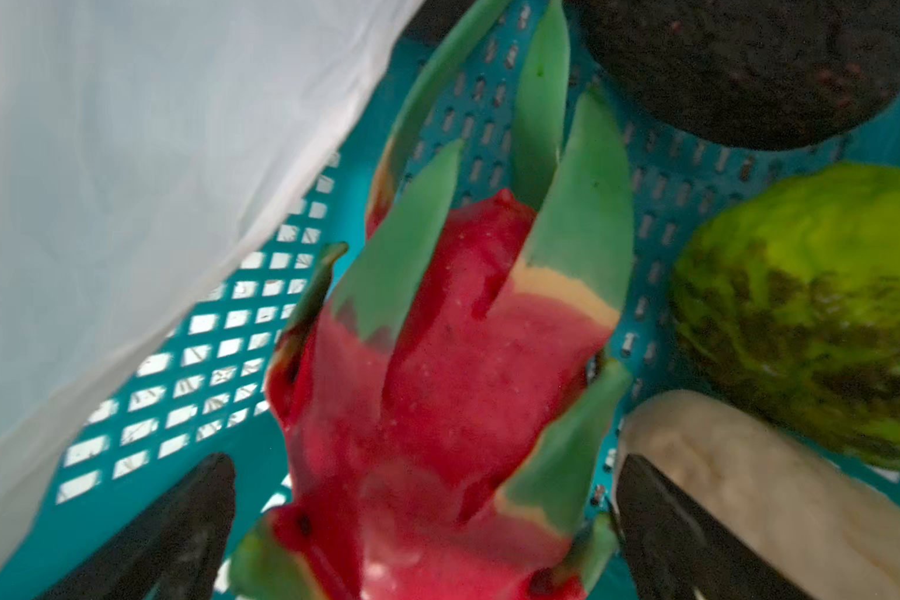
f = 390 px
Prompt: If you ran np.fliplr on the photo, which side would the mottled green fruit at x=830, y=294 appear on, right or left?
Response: Left.

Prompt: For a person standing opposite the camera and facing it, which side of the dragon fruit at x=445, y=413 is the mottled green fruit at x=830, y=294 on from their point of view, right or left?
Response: Left.

